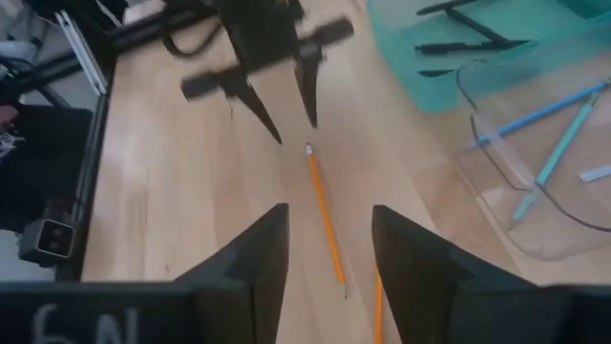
What's the depth to the surface at (502,55), in inches?

12.4 inches

Is the surface at (209,269) further back in the scene than the surface at (218,126)? (yes/no)

no

For the log: distance between the surface at (227,195) and the surface at (218,126), in inches?

4.8 inches

Of the surface at (164,25) and the surface at (227,195), which sits deeper in the scene?

the surface at (164,25)

